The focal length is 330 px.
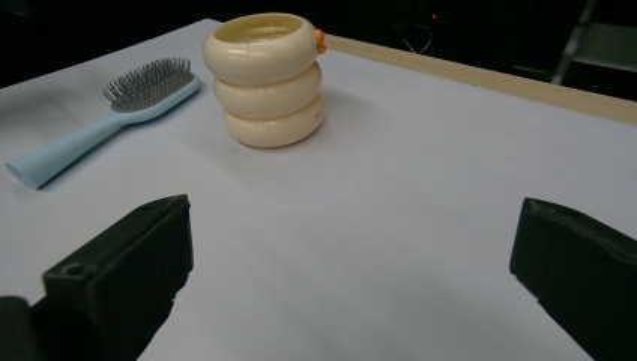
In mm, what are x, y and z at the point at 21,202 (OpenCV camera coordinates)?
(-267, 20, 292)

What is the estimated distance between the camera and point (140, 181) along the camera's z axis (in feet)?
0.981

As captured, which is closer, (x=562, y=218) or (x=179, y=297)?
(x=562, y=218)

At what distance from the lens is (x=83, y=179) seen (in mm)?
308

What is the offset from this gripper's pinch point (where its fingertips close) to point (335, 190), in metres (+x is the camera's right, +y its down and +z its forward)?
(0.006, 0.002, 0.155)

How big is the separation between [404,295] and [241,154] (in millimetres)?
197

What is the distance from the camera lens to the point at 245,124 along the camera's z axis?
0.297 m

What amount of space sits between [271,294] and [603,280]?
17.4 centimetres

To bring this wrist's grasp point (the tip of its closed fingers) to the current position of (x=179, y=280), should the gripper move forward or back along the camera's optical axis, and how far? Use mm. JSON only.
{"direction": "back", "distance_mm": 32}

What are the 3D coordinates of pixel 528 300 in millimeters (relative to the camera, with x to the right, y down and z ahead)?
(120, 69, 185)

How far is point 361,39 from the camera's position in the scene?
1454 mm

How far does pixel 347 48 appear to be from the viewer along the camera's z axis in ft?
1.788

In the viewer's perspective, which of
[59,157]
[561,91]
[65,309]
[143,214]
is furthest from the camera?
[561,91]

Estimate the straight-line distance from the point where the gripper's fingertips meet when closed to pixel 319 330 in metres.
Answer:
0.107

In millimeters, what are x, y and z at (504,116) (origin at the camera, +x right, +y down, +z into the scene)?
(186, -64, 325)

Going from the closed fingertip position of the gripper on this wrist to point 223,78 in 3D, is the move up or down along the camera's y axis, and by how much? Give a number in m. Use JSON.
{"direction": "up", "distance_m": 0.092}

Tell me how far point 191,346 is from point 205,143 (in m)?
0.204

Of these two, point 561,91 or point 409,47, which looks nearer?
point 561,91

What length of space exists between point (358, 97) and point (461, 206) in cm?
18.8

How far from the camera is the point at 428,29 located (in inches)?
62.57

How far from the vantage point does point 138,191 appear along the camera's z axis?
0.943 ft

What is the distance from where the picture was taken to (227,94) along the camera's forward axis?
0.282m

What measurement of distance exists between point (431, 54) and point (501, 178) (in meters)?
1.551

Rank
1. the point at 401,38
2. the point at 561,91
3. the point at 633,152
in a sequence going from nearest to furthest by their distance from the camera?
1. the point at 633,152
2. the point at 561,91
3. the point at 401,38

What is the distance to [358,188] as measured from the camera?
0.266 metres

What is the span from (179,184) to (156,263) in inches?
9.32

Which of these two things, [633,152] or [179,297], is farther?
[633,152]
